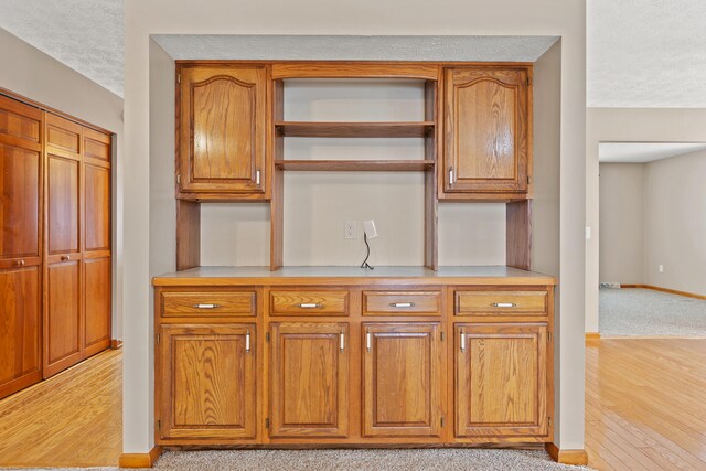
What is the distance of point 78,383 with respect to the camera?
11.1 ft

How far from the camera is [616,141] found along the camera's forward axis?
4836 mm

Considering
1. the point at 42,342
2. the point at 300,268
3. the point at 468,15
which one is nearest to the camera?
the point at 468,15

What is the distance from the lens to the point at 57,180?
11.7 feet

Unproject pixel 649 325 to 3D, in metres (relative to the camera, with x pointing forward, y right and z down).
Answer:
(5.28, 3.52, 1.07)

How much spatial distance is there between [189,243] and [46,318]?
1739 mm

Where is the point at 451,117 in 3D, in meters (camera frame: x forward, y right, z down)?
(2.42, 0.54, -0.64)

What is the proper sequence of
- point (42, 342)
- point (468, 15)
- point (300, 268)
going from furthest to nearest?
point (42, 342) → point (300, 268) → point (468, 15)

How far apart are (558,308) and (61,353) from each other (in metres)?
3.74

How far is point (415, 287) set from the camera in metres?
2.22

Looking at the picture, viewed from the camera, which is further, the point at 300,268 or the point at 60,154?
the point at 60,154

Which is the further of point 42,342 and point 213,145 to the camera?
point 42,342

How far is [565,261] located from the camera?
2.20 m

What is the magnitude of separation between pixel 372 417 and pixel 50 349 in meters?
2.78

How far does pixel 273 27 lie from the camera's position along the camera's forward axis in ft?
7.10

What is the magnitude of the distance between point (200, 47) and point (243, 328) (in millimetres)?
1449

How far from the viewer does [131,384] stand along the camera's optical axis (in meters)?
2.17

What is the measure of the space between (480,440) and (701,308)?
6.00 m

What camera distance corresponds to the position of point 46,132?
3430 mm

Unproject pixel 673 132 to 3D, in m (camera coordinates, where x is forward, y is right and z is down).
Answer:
(4.86, 3.50, -1.12)

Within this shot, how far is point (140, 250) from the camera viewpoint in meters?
2.18

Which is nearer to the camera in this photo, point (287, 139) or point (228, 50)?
point (228, 50)

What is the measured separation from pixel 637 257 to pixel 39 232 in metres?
9.54
